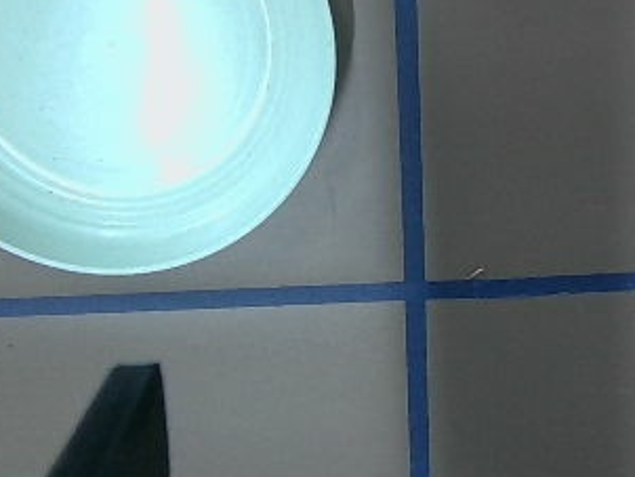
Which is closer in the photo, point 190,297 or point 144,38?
point 144,38

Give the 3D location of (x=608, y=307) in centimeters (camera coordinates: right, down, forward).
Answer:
(14.0, 3.3, 46.9)

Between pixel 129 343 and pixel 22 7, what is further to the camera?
pixel 129 343

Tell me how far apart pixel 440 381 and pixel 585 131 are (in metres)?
0.145

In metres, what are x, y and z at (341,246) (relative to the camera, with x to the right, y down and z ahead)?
(0.012, 0.004, 0.465)

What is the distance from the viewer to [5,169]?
450 millimetres

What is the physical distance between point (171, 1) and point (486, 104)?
0.475ft

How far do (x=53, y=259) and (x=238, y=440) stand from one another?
135 mm

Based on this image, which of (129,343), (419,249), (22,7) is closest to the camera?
(22,7)

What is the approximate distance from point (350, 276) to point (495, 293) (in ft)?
0.229

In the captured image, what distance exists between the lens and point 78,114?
441 millimetres

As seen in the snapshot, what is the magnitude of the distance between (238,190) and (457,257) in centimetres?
10.8

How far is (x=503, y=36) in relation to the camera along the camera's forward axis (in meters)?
0.419

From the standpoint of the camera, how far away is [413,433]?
505 mm

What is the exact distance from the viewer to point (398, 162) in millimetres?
446

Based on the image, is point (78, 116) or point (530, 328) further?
point (530, 328)

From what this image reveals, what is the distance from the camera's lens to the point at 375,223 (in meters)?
0.459

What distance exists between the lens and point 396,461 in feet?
1.679

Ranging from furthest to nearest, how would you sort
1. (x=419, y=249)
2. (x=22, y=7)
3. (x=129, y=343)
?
(x=129, y=343) → (x=419, y=249) → (x=22, y=7)

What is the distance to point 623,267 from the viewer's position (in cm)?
46.0

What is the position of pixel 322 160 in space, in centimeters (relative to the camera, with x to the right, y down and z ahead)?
(0.2, -3.6, 44.8)

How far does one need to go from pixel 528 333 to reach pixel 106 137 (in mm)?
219

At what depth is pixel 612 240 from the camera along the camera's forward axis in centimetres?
45.4
